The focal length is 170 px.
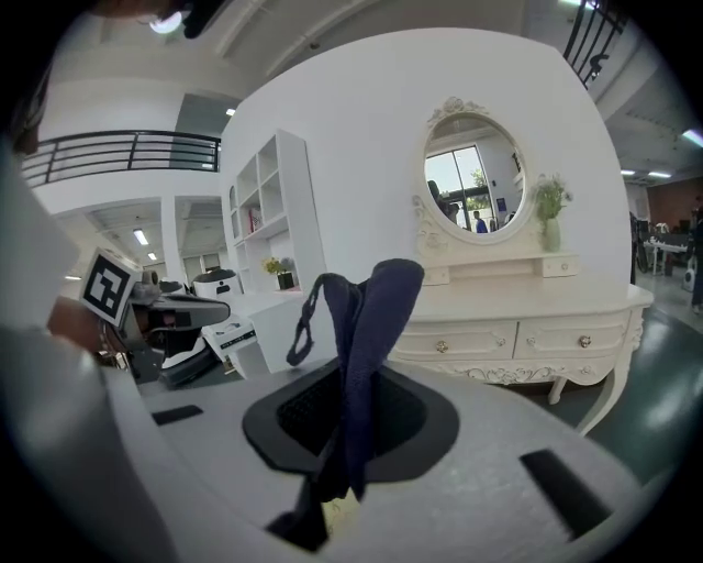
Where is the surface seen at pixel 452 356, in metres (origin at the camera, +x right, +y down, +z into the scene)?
(0.278, 0.230, 0.400)

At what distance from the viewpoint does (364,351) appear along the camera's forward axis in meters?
0.083

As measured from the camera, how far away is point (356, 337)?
8.8 centimetres

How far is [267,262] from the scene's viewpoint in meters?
1.098

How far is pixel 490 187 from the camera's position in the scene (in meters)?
0.565

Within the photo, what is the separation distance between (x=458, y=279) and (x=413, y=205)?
1.406ft

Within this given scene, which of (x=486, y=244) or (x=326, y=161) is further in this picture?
(x=326, y=161)

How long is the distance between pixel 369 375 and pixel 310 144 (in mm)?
1459

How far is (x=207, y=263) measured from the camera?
460.7cm

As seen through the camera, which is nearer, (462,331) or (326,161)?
(462,331)

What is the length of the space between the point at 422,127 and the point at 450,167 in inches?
11.01

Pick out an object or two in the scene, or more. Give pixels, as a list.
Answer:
- oval mirror [472, 181]

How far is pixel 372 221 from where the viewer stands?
92.5 cm

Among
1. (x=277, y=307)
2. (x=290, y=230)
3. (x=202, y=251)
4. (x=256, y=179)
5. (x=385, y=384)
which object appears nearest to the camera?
(x=385, y=384)

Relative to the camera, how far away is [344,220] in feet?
3.374

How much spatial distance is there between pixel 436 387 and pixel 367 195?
99.1 cm

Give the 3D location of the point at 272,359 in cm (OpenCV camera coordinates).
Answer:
(-43.5, 45.0, 78.4)

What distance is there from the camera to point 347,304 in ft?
0.321
